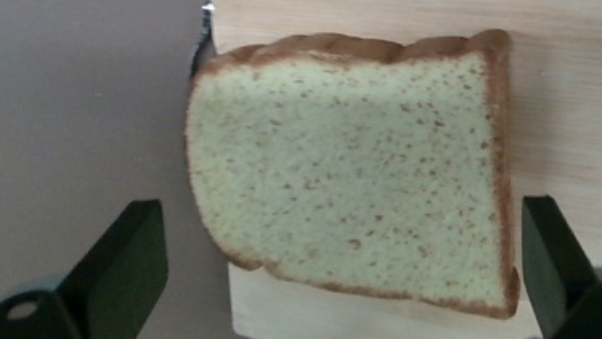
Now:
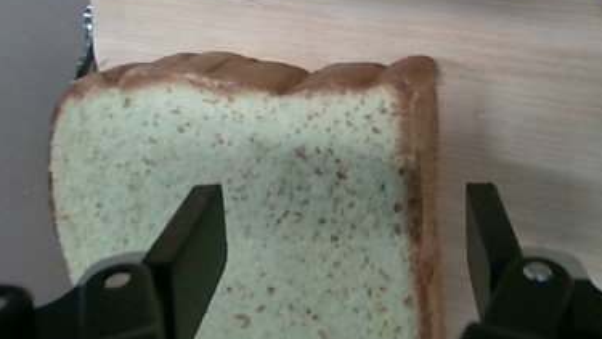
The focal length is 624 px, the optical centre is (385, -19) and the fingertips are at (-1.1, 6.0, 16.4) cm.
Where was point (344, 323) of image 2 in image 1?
[439, 239]
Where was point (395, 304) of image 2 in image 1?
[482, 220]
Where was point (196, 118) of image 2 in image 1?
[317, 85]
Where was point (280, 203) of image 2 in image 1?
[387, 148]
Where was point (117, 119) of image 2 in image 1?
[247, 90]
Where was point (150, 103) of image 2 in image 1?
[276, 75]
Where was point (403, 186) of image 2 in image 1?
[489, 128]
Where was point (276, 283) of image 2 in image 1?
[384, 212]
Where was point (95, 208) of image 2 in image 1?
[226, 162]
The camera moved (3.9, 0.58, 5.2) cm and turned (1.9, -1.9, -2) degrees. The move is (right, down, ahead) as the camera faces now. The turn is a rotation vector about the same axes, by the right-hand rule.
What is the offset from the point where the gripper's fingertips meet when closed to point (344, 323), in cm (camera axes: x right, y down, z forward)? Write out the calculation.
Match in image 1: (439, 239)
Lens distortion: small
Without the rotation = (439, 239) rotated by (-1.9, 1.9, 2) degrees = (451, 267)
Shift in x = 451 - 344 = 107 px
Pixels from centre = 451 - 385 = 66 px
Depth = (focal length * move right - pixels from centre * move ahead) / shift = (624 * 3.9 - 66 * 5.2) / 107 = (2433.6 - 343.2) / 107 = 2090.4 / 107 = 19.5 cm
Right of the camera = (x - centre x) * depth / focal length = (344 - 385) * 19.5 / 624 = -1.3 cm
Down from the camera = (y - centre y) * depth / focal length = (323 - (-19)) * 19.5 / 624 = 10.7 cm
From the fingertips = (right, down, depth) - fingertips = (-1.3, 10.7, 19.5) - (-1.1, 6.0, 16.4) = (-0.2, 4.7, 3.1) cm
Would the fingertips close on that exact spot? no
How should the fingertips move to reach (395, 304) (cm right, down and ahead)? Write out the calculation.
Match in image 1: (482, 220)
Lens distortion: small
Without the rotation = (482, 220) rotated by (-1.9, 1.9, 2) degrees = (496, 249)
Shift in x = 496 - 395 = 101 px
Pixels from centre = 496 - 385 = 111 px
Depth = (focal length * move right - pixels from centre * move ahead) / shift = (624 * 3.9 - 111 * 5.2) / 101 = (2433.6 - 577.2) / 101 = 1856.4 / 101 = 18.4 cm
Right of the camera = (x - centre x) * depth / focal length = (395 - 385) * 18.4 / 624 = 0.3 cm
Down from the camera = (y - centre y) * depth / focal length = (304 - (-19)) * 18.4 / 624 = 9.5 cm
From the fingertips = (right, down, depth) - fingertips = (0.3, 9.5, 18.4) - (-1.1, 6.0, 16.4) = (1.4, 3.5, 2.0) cm
Would the fingertips close on that exact spot? no
